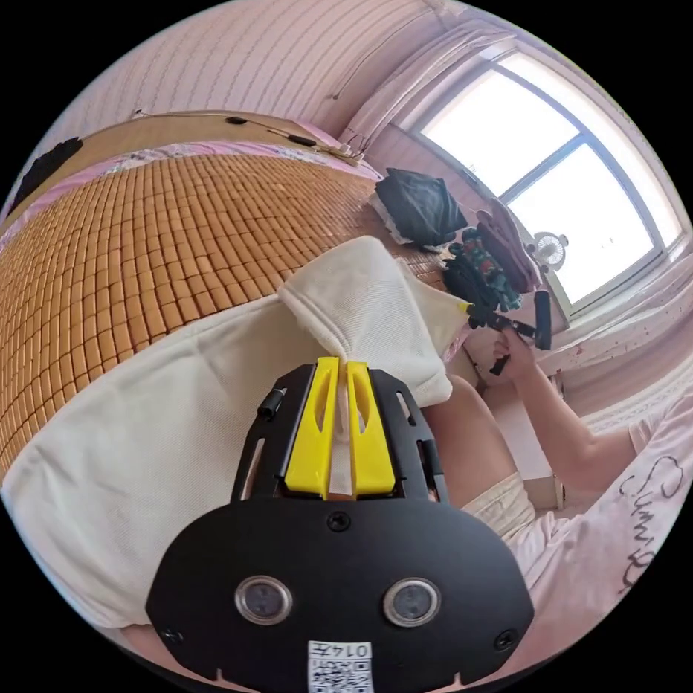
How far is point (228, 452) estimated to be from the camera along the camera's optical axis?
0.591ft

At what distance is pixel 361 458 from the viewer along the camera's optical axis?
67 mm

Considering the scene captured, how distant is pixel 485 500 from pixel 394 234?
2.425 ft

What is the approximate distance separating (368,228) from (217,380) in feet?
1.942

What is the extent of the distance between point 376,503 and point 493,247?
836 mm

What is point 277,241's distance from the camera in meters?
0.380

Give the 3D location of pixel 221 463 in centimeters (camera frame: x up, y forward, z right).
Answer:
(-11.7, 17.0, -12.8)

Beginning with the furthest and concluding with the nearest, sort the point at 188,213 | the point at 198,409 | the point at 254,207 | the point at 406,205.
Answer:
1. the point at 406,205
2. the point at 254,207
3. the point at 188,213
4. the point at 198,409

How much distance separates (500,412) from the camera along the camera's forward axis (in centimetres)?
127.9

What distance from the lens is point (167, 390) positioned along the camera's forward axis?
0.167 meters

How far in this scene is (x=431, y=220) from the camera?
609mm

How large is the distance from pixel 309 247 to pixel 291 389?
393mm

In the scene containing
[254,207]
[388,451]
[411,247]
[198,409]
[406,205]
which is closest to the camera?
[388,451]

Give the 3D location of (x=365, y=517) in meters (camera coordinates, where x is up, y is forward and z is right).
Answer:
(-0.045, 0.044, 0.005)

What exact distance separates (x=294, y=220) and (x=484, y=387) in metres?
2.009

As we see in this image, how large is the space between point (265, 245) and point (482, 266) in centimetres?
70.8

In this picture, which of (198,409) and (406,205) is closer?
(198,409)

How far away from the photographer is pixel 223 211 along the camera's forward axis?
0.342 metres

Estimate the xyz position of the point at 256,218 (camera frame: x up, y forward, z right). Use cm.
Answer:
(27.7, 38.0, -19.1)

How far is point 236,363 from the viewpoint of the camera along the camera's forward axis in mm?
227

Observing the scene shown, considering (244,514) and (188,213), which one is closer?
(244,514)

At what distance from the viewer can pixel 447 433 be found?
1.136ft

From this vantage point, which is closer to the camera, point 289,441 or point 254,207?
point 289,441
